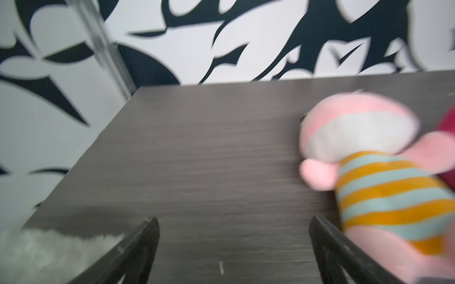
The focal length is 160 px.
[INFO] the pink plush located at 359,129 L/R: right
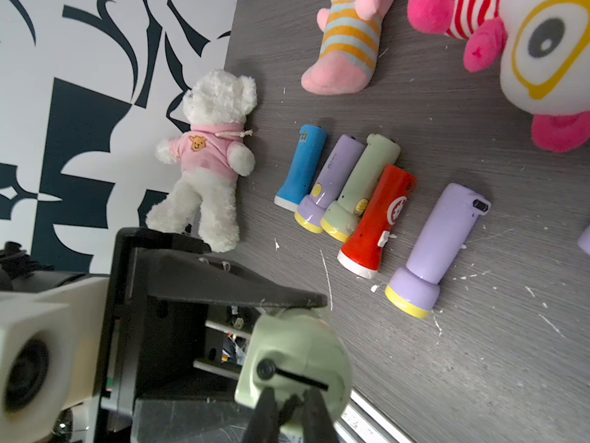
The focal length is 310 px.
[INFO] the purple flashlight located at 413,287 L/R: right
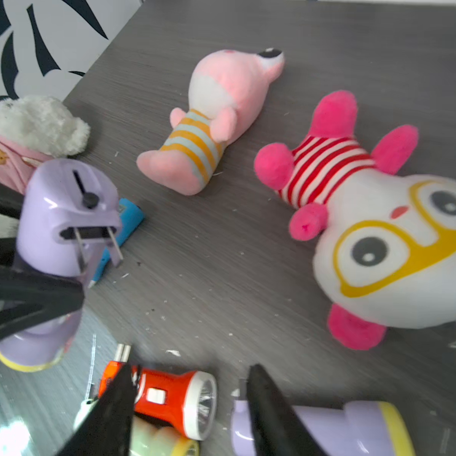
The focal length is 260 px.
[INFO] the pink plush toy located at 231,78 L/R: right
